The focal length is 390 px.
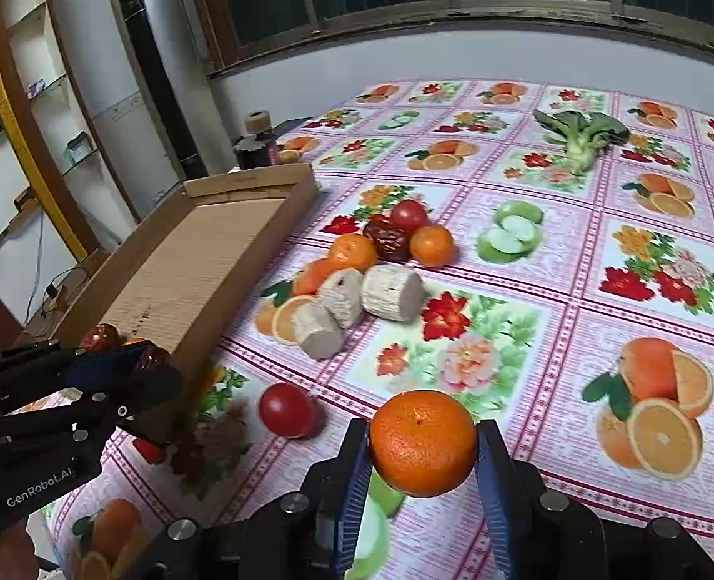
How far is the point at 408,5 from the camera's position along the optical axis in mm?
1255

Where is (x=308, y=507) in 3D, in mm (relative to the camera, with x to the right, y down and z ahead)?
(-12, 46, 73)

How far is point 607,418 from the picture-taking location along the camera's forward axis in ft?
0.53

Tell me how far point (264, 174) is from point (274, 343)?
23.0 centimetres

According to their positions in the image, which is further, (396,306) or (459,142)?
(459,142)

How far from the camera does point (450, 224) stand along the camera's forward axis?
1.031ft

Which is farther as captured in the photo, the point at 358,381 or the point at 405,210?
the point at 405,210

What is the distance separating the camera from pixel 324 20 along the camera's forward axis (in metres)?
1.48

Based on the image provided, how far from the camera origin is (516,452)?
0.540ft

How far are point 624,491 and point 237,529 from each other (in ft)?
0.56

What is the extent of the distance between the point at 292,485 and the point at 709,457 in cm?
22.6

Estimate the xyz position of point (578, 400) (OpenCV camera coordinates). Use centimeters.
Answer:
(11.6, 5.7, 17.3)

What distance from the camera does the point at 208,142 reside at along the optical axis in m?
1.88

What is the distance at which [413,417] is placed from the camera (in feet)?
0.34

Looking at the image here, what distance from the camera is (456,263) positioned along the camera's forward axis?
279 mm

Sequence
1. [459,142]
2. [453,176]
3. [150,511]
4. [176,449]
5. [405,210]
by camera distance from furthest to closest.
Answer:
[459,142] → [453,176] → [405,210] → [176,449] → [150,511]

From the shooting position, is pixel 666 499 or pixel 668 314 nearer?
pixel 666 499

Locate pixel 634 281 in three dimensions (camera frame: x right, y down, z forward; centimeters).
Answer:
(19.1, -1.1, 21.8)

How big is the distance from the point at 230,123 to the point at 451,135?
6.688 feet

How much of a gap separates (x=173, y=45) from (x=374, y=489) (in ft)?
7.08

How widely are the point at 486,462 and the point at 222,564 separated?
0.07 meters

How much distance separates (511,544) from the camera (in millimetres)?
57

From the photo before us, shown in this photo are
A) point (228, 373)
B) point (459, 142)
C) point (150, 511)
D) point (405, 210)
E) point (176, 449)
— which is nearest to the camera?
point (150, 511)
